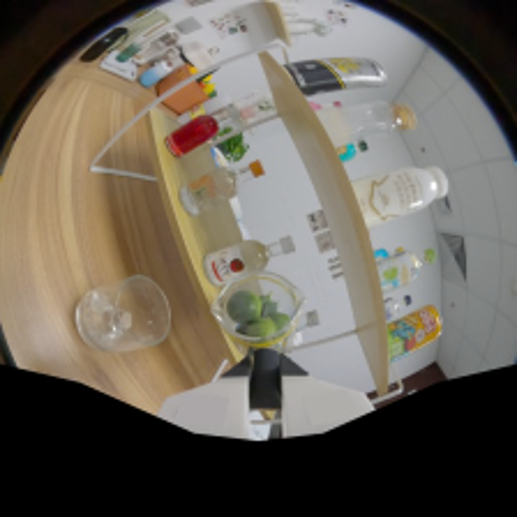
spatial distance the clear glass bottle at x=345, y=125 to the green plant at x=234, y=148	129.8 cm
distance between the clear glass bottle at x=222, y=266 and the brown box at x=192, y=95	71.0 cm
